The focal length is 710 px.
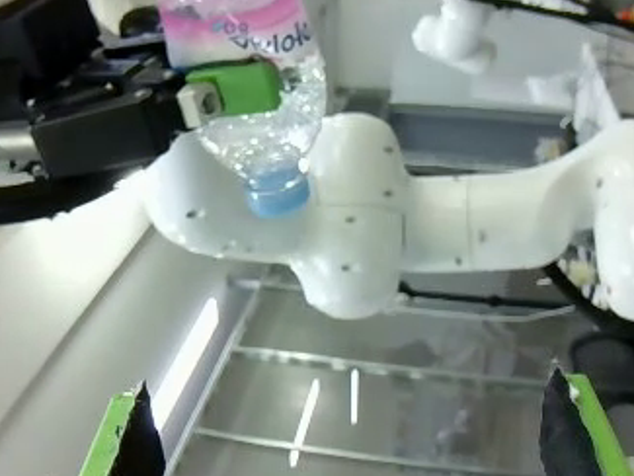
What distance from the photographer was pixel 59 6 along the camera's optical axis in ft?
1.083

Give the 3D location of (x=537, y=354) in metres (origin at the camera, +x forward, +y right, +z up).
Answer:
(3.981, 1.274, -0.676)

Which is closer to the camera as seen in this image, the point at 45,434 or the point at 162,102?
the point at 162,102

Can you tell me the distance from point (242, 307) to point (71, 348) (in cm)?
171.5

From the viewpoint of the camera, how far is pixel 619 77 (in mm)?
2665

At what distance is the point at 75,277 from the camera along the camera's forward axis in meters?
2.386

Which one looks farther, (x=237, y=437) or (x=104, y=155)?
(x=237, y=437)

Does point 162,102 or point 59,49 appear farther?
point 59,49

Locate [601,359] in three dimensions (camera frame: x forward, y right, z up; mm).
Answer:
(2863, 1212, -525)

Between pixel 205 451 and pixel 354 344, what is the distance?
1.067 meters

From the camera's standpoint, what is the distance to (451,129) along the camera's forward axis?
17.743 ft

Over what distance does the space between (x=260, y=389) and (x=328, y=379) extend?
380 mm

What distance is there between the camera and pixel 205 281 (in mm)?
3538

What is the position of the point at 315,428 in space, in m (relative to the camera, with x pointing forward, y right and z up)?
(3.687, -0.006, -1.001)

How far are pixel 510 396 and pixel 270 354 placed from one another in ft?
4.508

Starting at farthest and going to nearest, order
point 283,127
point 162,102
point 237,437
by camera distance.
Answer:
point 237,437
point 283,127
point 162,102

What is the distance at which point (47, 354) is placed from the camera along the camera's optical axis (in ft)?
7.393

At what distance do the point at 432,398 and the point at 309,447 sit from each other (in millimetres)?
738

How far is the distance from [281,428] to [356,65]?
331.7cm

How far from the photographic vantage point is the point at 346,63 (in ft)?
19.311

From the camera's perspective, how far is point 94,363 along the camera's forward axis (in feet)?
8.430

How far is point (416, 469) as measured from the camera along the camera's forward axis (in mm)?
3479

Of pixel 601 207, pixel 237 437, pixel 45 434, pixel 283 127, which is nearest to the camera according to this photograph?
pixel 283 127
